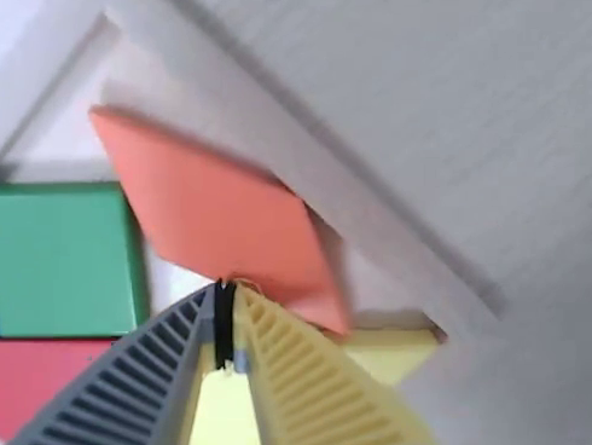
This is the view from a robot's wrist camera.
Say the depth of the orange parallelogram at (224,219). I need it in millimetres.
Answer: About 122 mm
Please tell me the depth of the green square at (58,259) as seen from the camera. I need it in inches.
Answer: About 4.8 in
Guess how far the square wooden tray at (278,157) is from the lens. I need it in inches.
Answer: About 4.8 in
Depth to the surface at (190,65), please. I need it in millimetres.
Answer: About 116 mm
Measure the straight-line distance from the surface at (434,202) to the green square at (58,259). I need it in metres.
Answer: About 0.086 m
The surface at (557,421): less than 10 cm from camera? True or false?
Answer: False
